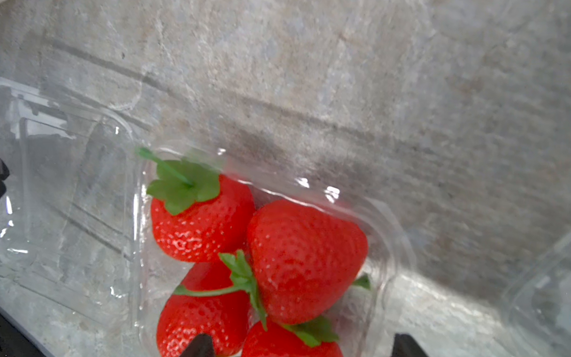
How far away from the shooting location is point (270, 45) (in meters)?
0.125

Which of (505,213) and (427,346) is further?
(427,346)

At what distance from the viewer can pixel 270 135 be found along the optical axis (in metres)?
0.134

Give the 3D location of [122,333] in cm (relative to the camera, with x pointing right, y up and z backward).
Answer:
(-10.3, -9.2, -21.3)

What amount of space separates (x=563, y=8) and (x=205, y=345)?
0.439ft

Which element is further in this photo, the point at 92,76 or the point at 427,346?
the point at 92,76

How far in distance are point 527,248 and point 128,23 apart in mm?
187

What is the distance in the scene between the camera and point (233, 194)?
12.9 centimetres

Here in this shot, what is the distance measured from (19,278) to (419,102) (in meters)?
0.306

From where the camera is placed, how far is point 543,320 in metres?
0.101

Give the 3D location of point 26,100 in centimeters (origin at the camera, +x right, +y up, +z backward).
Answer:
(-15.7, 4.5, -20.4)

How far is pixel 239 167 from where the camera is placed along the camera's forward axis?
14.4 centimetres

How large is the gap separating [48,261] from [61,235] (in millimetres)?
31

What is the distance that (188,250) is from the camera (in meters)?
0.125

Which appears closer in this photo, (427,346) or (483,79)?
(483,79)

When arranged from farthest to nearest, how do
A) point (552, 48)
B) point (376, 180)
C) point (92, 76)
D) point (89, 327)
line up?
point (89, 327) > point (92, 76) > point (376, 180) > point (552, 48)

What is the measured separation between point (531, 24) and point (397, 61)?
0.039m

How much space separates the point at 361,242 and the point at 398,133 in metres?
0.040

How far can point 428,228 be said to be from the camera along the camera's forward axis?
112mm

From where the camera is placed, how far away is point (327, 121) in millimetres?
121

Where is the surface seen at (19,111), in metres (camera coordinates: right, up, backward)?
(-0.165, 0.040, -0.210)

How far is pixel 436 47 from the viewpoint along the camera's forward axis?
0.099 meters

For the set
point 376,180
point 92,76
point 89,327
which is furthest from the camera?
point 89,327
